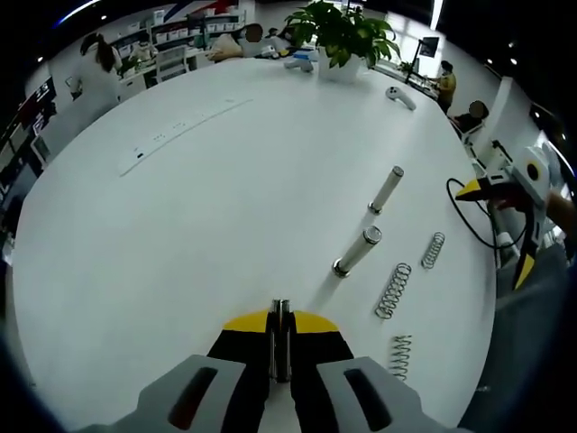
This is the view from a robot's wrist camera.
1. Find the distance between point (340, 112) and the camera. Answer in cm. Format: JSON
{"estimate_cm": 33.5}
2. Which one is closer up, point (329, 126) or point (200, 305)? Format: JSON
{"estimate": "point (200, 305)"}
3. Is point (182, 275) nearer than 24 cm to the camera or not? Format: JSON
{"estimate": true}
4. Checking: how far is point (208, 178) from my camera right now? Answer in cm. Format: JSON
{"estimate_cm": 19.9}
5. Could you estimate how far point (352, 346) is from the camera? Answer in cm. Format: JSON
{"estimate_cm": 11.6}
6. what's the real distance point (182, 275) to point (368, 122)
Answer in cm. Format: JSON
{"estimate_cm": 40.8}
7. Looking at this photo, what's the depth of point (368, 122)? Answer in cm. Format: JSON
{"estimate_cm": 32.5}
